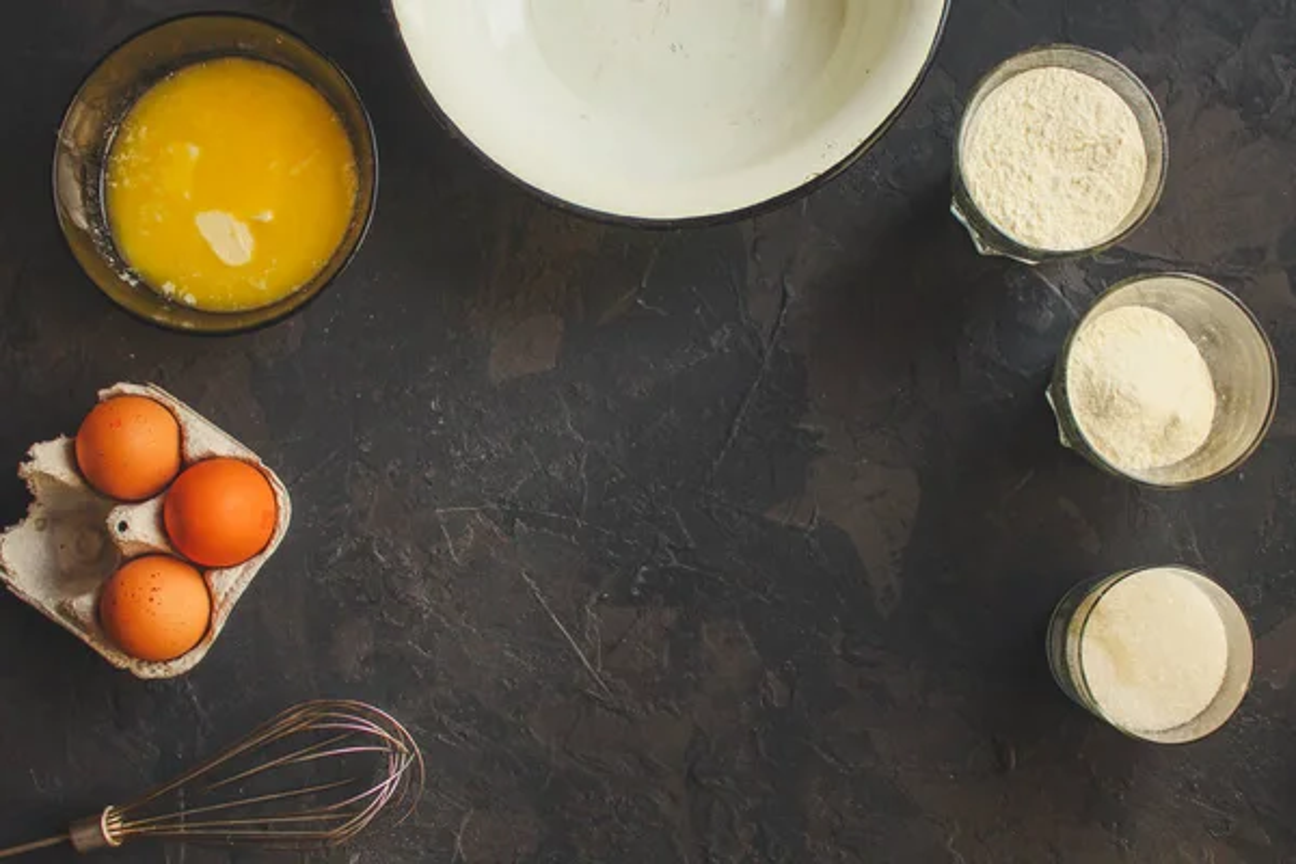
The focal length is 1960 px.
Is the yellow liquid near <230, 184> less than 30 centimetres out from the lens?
No.
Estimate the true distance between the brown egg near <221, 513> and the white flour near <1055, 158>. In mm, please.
Straight line: 359 millimetres.
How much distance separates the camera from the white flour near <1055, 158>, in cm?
Its depth is about 79.2 centimetres.
